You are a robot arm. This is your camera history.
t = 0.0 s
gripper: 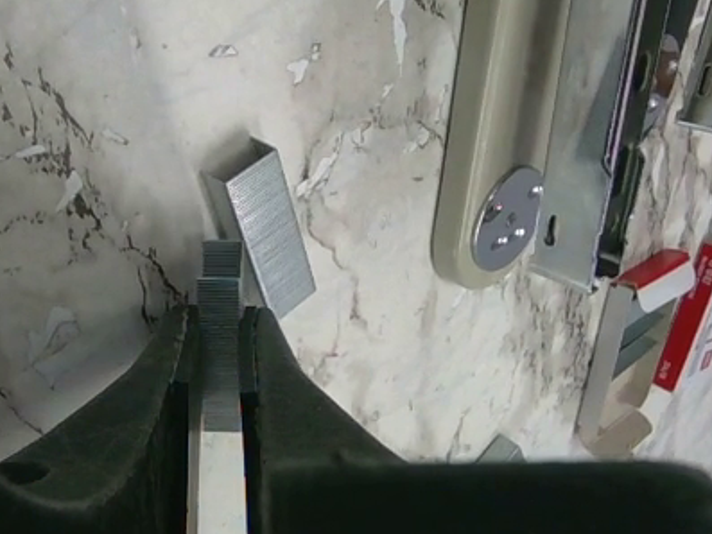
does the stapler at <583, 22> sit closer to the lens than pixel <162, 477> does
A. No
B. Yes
A

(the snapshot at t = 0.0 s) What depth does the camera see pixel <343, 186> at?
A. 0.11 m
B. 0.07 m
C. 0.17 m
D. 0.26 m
C

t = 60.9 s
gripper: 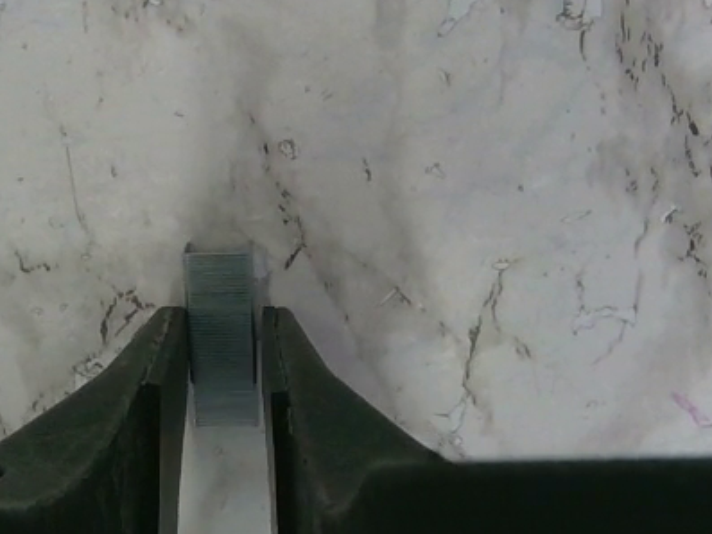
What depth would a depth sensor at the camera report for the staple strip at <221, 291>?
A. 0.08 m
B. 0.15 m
B

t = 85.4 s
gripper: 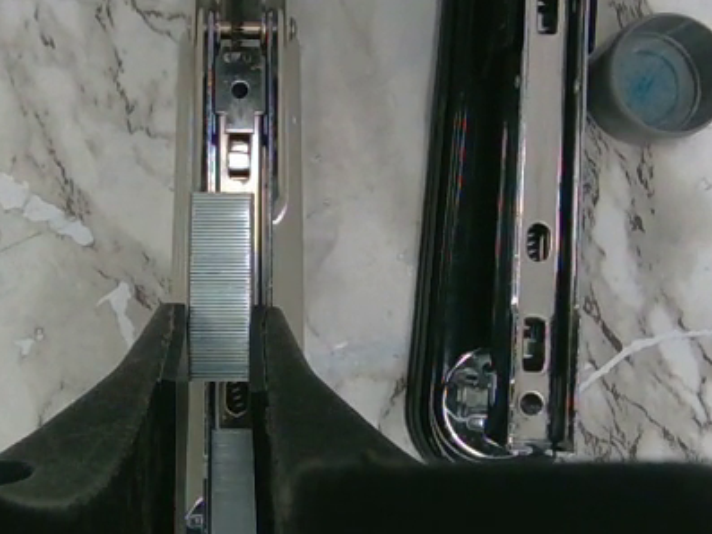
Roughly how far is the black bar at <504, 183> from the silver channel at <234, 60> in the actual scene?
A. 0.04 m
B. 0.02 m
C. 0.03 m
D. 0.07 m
D

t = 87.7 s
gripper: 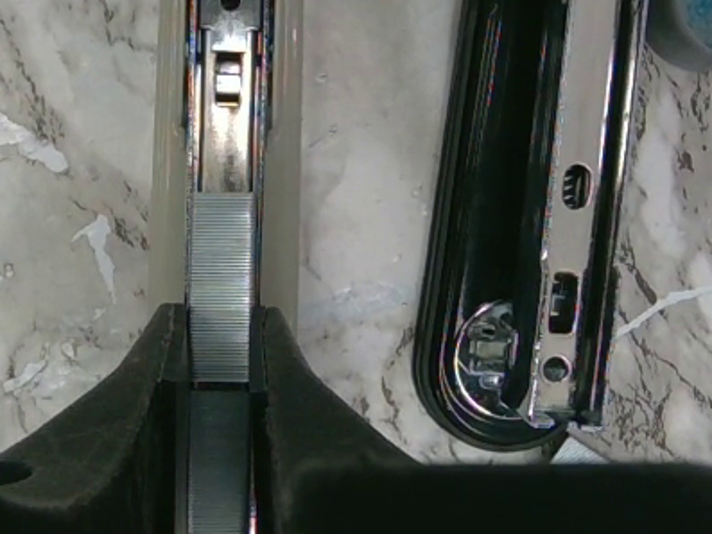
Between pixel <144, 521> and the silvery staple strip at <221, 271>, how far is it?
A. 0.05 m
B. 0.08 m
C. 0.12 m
B

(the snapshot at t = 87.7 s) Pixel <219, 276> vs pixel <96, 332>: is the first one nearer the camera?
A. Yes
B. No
A

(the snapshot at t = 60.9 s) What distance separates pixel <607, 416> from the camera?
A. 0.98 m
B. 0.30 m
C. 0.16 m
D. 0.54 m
C

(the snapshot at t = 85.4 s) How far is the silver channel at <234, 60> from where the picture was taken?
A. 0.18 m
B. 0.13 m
A

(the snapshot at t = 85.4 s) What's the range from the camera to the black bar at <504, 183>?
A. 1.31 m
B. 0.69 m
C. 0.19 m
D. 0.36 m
C

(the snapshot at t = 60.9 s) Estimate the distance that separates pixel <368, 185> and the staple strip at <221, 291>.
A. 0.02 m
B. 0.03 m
B

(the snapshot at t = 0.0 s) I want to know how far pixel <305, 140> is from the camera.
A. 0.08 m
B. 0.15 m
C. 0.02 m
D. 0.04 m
B

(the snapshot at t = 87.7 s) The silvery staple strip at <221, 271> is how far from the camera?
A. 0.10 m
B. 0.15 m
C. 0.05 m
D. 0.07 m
B

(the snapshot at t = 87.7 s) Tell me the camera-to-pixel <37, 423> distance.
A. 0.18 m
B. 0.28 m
A

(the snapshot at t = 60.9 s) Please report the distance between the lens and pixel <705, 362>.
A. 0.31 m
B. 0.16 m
B

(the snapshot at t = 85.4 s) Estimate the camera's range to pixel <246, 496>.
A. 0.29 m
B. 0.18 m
B

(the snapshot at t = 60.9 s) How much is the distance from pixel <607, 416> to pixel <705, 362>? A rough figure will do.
0.02 m.

